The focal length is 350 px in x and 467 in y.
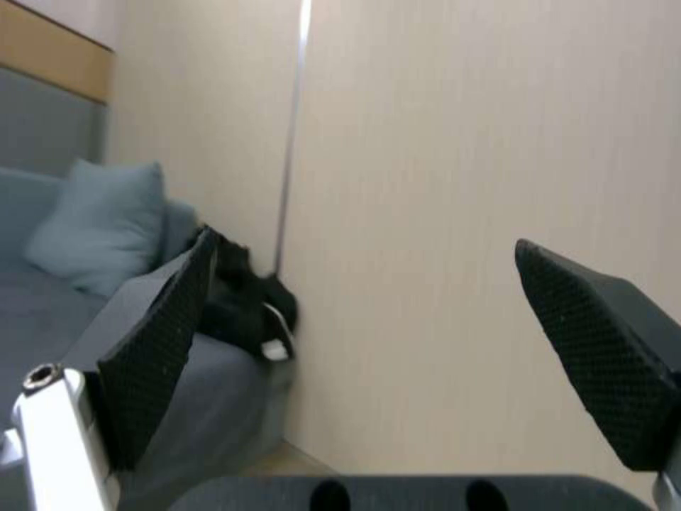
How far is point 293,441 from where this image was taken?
1.131 m

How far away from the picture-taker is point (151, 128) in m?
1.551

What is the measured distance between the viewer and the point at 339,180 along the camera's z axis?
1058 millimetres

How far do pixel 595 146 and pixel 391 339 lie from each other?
0.583 meters

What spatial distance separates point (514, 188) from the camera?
2.686 feet

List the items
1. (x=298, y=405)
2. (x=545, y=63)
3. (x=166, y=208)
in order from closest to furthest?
(x=545, y=63), (x=298, y=405), (x=166, y=208)

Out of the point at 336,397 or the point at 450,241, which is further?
the point at 336,397

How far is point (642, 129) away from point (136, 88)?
1.862 meters

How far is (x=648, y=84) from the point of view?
0.700 metres

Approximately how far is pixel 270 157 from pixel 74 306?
2.164 ft

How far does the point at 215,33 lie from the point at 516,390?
137.2cm

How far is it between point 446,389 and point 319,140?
2.161 feet

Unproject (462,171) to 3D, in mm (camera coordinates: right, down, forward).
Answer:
(303, -163, 879)

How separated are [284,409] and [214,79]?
0.961 m

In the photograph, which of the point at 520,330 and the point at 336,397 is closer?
the point at 520,330

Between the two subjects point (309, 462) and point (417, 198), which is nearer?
point (417, 198)

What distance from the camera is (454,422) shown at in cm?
88.0

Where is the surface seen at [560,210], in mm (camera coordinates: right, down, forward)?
(488, -79, 772)

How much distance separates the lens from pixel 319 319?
1085mm

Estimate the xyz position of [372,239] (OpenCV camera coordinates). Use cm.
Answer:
(8.6, -3.9, 100.0)

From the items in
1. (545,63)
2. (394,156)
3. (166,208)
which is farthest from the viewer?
(166,208)

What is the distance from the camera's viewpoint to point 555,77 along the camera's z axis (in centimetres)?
78.0

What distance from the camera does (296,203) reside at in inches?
44.74
